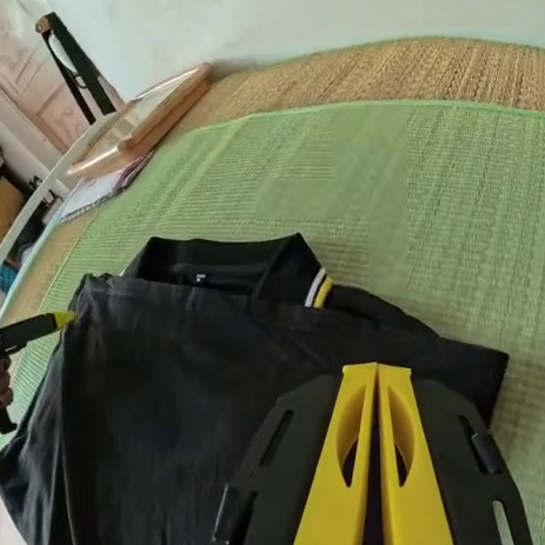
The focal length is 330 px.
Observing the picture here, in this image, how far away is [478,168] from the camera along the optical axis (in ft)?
1.02

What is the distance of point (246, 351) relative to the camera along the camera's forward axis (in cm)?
28.0

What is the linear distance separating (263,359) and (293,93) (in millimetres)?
534

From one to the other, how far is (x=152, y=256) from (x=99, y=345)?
0.425ft

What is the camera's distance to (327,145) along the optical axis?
0.45 meters

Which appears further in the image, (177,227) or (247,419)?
(177,227)

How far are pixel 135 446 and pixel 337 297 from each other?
240 millimetres

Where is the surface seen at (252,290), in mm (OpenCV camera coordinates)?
(-20, 16, 329)

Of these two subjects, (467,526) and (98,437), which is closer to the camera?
(467,526)

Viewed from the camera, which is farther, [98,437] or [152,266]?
[152,266]

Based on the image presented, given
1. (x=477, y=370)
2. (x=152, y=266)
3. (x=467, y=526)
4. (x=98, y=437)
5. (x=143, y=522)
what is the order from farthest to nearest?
(x=152, y=266)
(x=98, y=437)
(x=143, y=522)
(x=477, y=370)
(x=467, y=526)

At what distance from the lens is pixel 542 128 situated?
0.31 m

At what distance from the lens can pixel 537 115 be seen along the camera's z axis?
0.32 meters

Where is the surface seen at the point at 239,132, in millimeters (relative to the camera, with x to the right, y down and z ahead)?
(-68, -250, 594)

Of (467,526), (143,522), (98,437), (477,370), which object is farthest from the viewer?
(98,437)

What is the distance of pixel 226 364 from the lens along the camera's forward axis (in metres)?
0.28

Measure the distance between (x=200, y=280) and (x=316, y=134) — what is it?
266 mm

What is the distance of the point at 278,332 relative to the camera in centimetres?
27.3

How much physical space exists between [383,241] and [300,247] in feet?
0.25

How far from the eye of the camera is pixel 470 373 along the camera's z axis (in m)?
0.18

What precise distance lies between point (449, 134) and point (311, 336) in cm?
30.6

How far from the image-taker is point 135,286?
0.41 meters

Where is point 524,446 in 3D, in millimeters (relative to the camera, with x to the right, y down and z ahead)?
(160, 105, 147)
